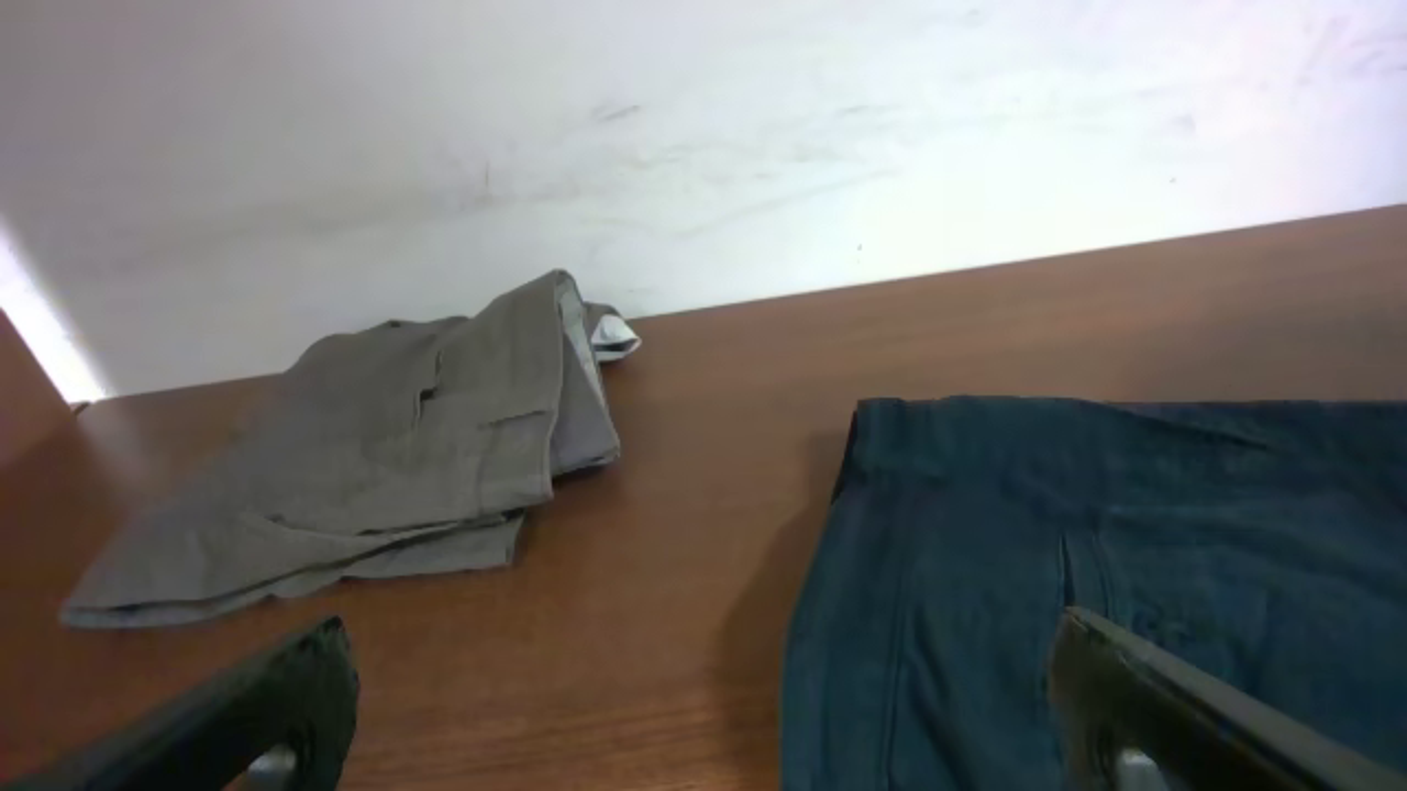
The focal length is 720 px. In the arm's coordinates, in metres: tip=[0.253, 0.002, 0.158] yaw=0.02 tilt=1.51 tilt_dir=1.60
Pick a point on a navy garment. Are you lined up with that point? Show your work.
Navy garment: at (1100, 574)
Where the gripper would land if lowered straight down: below the picture
Error right in the picture: about 0.147 m
Error up in the picture: about 0.158 m
Picture right, in the arm's axes = (cos(yaw), sin(yaw)) = (cos(0.02), sin(0.02)) = (1.000, 0.020)
Picture up, in the arm's axes = (-sin(yaw), cos(yaw)) = (-0.020, 1.000)
Move = error right * picture right + error up * picture up = 0.147 * (1.000, 0.020) + 0.158 * (-0.020, 1.000) = (0.144, 0.161) m
Goal = tip + move = (0.253, 0.002) + (0.144, 0.161) = (0.397, 0.163) m
Distance to move = sqrt(0.144^2 + 0.161^2) = 0.216 m
Lined up (within 0.02 m)? 0.216 >= 0.02, so no
